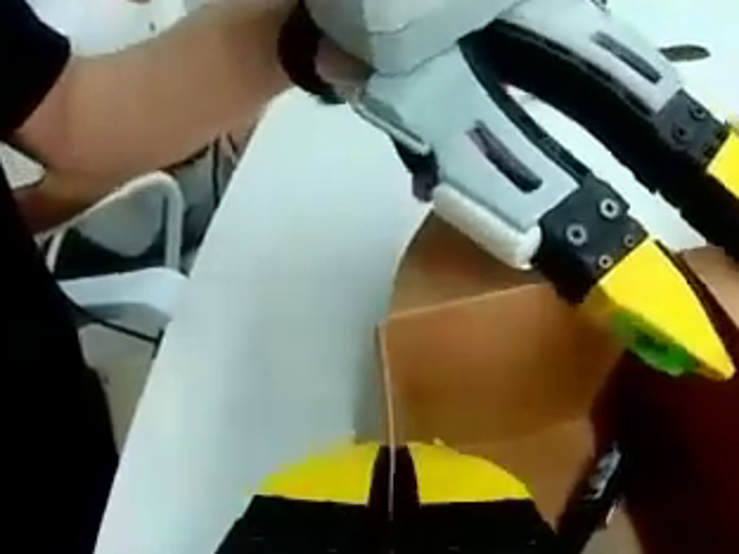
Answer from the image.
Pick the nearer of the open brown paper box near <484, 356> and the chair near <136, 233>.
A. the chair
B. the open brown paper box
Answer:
B
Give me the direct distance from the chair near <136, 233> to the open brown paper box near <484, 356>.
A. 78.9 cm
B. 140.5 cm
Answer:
A
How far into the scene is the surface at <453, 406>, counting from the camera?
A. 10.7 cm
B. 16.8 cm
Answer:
B
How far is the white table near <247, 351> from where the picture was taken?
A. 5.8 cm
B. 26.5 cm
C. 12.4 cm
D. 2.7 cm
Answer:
B
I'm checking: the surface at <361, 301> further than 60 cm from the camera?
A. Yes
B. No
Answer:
B
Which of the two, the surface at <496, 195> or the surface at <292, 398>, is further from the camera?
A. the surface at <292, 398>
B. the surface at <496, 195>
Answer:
A
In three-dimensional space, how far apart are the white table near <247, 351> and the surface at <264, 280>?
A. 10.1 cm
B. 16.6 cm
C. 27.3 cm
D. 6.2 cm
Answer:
D
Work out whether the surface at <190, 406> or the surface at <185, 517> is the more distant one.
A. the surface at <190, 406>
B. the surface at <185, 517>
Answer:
A
